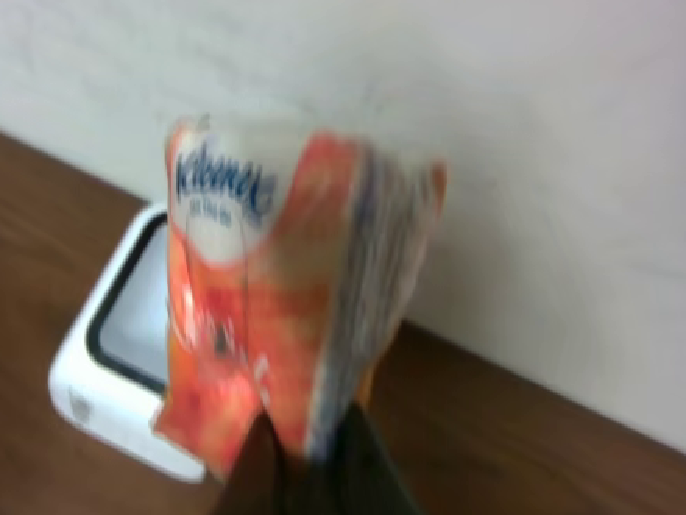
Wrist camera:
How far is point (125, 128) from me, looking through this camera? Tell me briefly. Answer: Looking through the camera, point (125, 128) is about 285 millimetres away.
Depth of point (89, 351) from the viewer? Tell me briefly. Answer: Point (89, 351) sits 222 millimetres from the camera.
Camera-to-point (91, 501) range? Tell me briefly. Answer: In camera coordinates, point (91, 501) has a depth of 250 millimetres.
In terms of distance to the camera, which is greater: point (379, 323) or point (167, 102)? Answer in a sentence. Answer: In terms of distance to the camera, between point (379, 323) and point (167, 102) the larger belongs to point (167, 102).
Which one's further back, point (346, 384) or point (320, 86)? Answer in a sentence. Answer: Between point (346, 384) and point (320, 86), the one lying at greater depth is point (320, 86).
